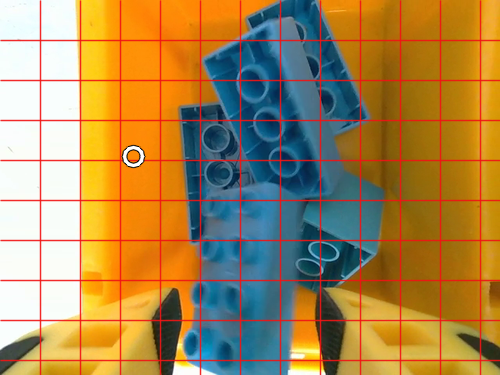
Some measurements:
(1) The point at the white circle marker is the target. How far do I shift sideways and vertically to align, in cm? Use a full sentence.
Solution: You point straight at the point at the white circle marker after moving 3.8 centimeters left and 3.8 centimeters up.
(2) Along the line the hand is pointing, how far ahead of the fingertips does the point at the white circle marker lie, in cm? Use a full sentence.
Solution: In the gripper's forward direction, the gap from the tips to the point at the white circle marker measures 2.7 centimeters.
